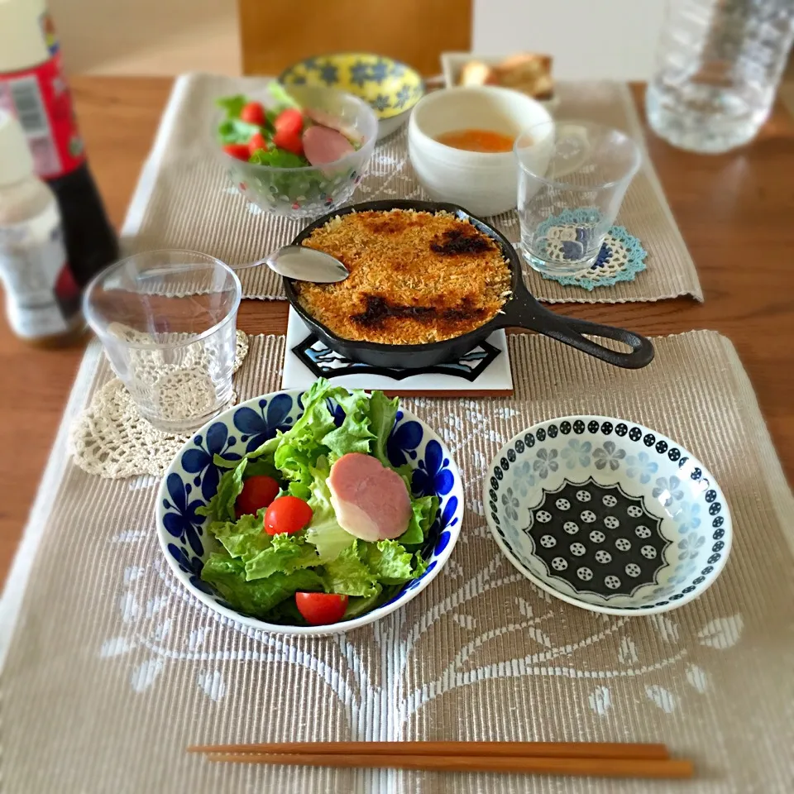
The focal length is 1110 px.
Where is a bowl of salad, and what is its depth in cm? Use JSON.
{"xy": [309, 511], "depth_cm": 57.0}
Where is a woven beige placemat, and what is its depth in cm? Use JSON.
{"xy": [248, 231], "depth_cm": 80.7}
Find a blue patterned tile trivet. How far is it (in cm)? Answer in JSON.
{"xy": [396, 381], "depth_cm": 68.4}
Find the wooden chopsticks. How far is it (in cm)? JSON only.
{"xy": [465, 758], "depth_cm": 53.3}
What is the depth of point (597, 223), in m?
0.77
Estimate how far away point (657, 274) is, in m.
0.78
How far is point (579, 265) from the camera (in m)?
0.77
